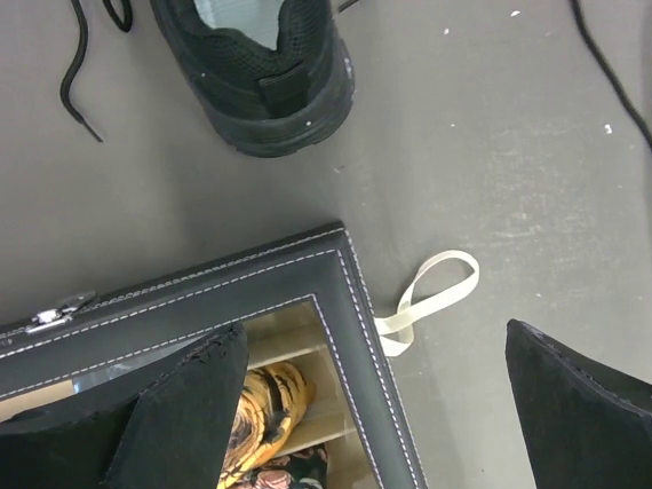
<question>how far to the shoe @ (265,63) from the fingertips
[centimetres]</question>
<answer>11.3</answer>
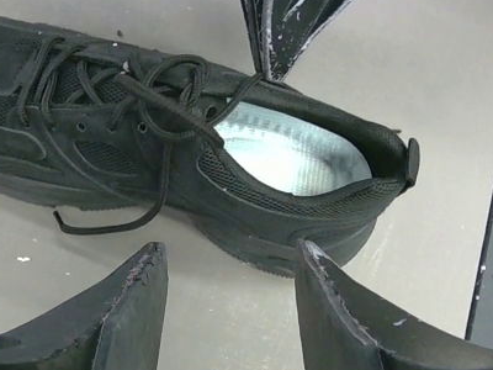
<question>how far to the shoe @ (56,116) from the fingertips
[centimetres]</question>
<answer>11.8</answer>
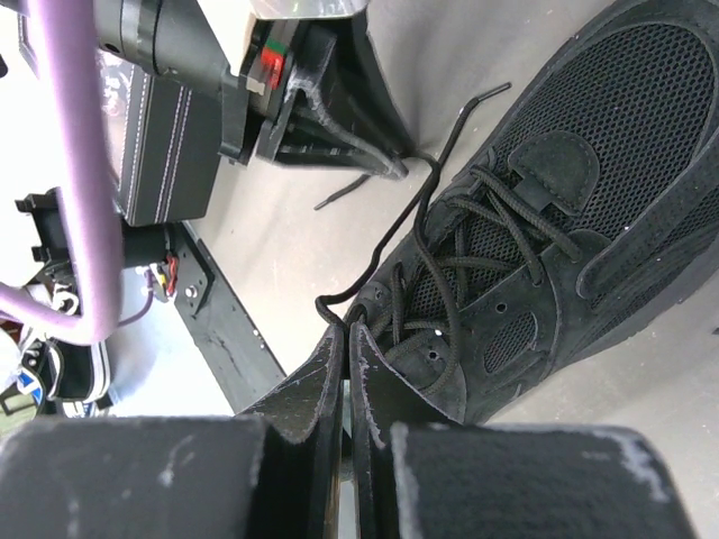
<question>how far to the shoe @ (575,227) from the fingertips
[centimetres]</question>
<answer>8.4</answer>
